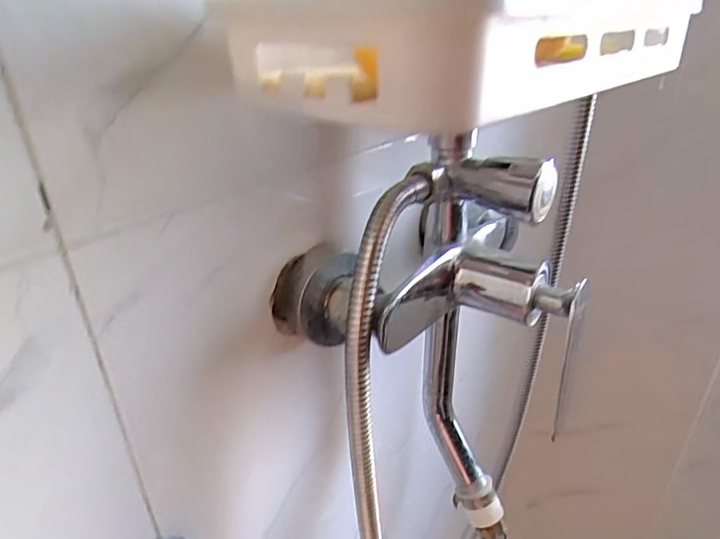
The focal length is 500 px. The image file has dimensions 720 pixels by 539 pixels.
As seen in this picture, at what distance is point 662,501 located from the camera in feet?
2.929

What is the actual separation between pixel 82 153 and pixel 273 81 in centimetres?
7.2

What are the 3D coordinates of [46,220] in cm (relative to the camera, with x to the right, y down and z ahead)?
(-10.9, -1.7, 17.8)

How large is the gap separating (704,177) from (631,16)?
1.550 feet

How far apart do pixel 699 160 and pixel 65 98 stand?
0.637 m

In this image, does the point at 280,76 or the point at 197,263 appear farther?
the point at 197,263

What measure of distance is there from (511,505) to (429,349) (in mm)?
702

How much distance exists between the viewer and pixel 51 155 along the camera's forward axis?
6.89 inches

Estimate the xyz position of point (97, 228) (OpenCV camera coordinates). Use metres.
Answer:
(-0.099, -0.015, 0.193)

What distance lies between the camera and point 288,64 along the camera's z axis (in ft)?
0.577

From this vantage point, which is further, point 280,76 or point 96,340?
point 96,340

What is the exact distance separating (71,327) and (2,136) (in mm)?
72

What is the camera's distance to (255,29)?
0.579ft

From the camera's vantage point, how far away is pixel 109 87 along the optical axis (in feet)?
0.602

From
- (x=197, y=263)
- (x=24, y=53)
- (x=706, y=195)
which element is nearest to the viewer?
(x=24, y=53)

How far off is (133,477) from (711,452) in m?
0.964

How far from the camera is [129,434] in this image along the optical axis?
0.760 feet

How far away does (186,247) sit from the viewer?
0.744 feet

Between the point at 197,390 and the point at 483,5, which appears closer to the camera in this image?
the point at 483,5

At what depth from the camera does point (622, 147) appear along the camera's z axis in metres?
0.537

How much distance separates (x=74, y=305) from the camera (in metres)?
0.195

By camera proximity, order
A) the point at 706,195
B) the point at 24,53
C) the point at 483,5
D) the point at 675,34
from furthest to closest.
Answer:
the point at 706,195, the point at 675,34, the point at 24,53, the point at 483,5

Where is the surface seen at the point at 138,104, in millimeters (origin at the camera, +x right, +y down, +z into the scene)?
(-82, -61, 191)
